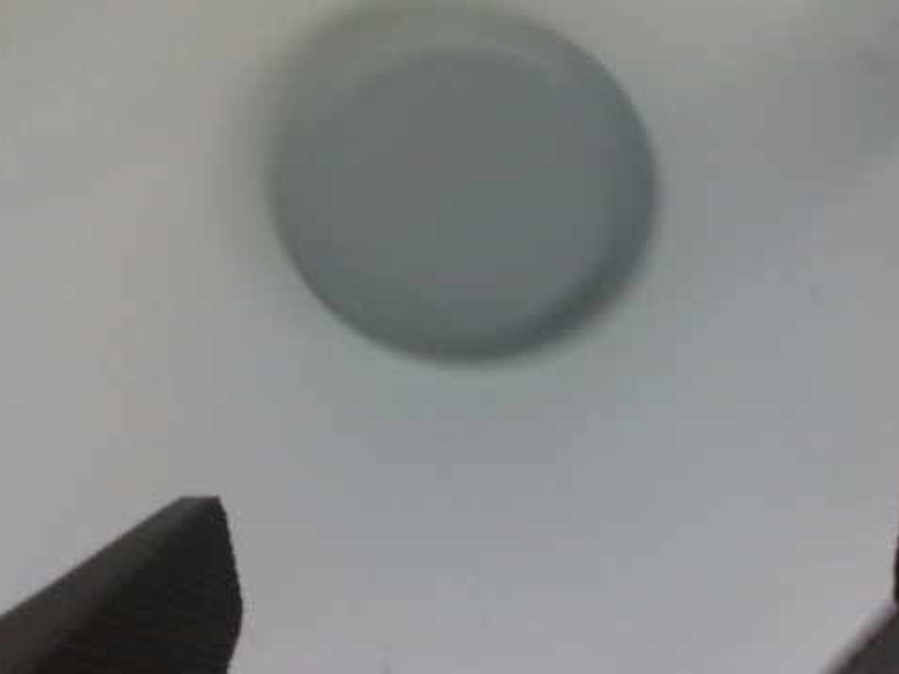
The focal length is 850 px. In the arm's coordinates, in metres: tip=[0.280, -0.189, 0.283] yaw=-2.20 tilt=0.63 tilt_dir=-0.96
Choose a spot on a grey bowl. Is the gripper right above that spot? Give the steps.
Grey bowl: pixel (461, 178)
Where the gripper would land: (408, 531)
Offset right in the picture ≈ 0.027 m
Offset up in the picture ≈ 0.167 m
Picture right, in the arm's axes = (cos(yaw), sin(yaw)) = (cos(-2.20), sin(-2.20)) = (-0.589, -0.808)
Picture up, in the arm's axes = (-sin(yaw), cos(yaw)) = (0.808, -0.589)
Move = offset right · picture right + offset up · picture up = 0.027 · (-0.589, -0.808) + 0.167 · (0.808, -0.589) = (0.119, -0.120) m
New position = tip + move = (0.280, -0.189) + (0.119, -0.120) = (0.399, -0.309) m
Distance to move = √(0.119² + (-0.120)²) = 0.169 m
Lined up (within 0.02 m)? 0.169 ≥ 0.02, so no
